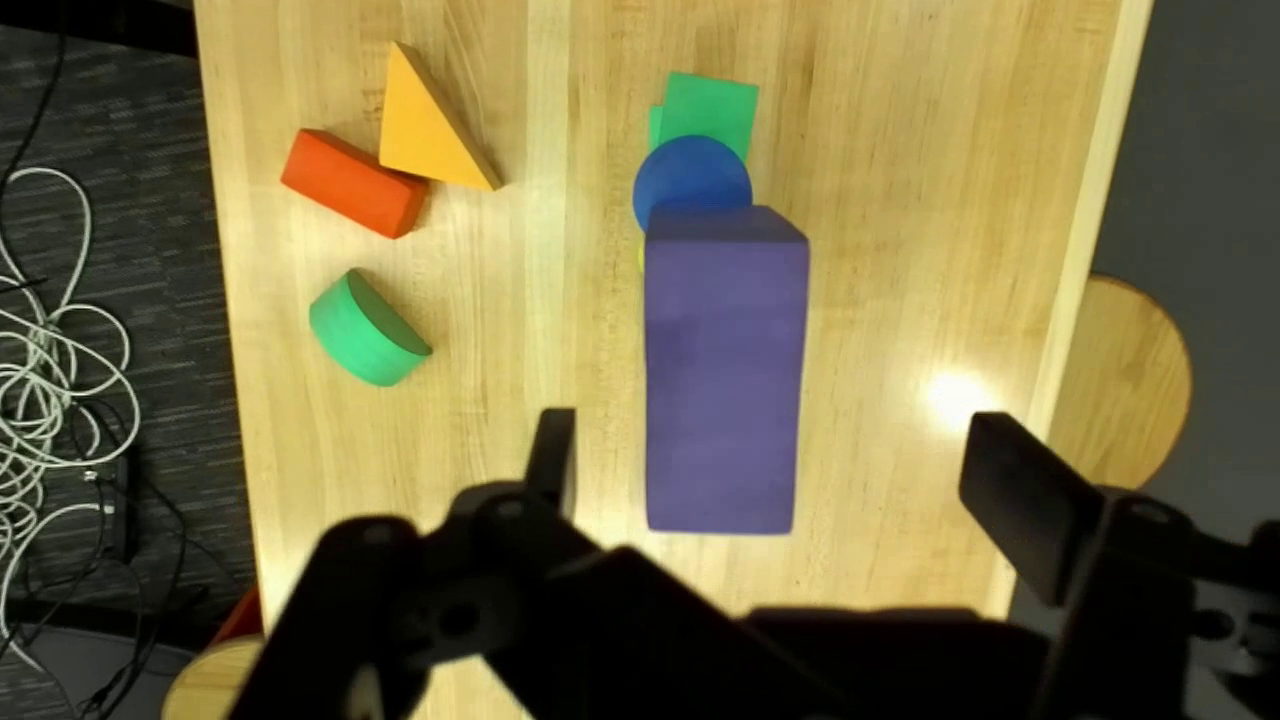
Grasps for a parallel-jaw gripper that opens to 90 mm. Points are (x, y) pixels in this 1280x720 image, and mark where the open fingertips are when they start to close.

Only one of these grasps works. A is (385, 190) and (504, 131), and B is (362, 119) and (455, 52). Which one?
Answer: B

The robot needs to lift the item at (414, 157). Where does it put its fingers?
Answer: [[370, 114], [500, 129]]

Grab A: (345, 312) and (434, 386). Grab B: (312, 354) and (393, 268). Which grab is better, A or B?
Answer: B

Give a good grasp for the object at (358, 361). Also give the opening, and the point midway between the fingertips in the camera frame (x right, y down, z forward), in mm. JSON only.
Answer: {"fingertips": [[323, 281], [416, 377]], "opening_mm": 89, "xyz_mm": [-187, -21, 508]}

